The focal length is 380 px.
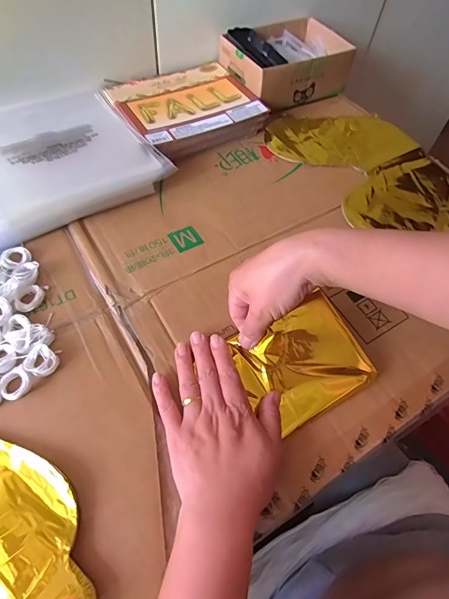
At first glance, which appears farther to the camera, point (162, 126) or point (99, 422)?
point (162, 126)

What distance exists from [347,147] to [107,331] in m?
0.44

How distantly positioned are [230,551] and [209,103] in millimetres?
560

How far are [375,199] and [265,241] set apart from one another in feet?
0.57

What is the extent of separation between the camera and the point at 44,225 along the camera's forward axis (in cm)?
42.9

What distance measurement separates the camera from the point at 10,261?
412 mm

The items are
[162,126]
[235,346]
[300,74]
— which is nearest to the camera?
[235,346]

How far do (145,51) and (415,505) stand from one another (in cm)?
76.4

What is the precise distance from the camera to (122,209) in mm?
474

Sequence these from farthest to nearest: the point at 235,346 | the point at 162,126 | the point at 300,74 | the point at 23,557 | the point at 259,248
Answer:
the point at 300,74, the point at 162,126, the point at 259,248, the point at 235,346, the point at 23,557

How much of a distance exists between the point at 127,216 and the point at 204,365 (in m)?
0.23

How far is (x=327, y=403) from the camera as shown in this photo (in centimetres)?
36.0

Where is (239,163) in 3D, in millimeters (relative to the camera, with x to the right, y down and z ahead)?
(21, -195, 540)

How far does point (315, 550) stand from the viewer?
45.2cm

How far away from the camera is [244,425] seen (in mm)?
316

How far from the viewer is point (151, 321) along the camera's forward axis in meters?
0.39

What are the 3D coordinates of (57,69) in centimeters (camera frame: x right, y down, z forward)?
(-25.0, -34.4, 56.5)

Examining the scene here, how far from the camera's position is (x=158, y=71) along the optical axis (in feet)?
2.01

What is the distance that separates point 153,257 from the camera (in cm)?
43.6

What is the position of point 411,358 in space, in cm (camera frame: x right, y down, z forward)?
(19.7, 6.2, 39.9)

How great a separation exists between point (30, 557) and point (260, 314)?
25.1 centimetres

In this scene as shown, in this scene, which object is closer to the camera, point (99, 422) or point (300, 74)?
point (99, 422)

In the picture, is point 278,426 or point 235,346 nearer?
point 278,426
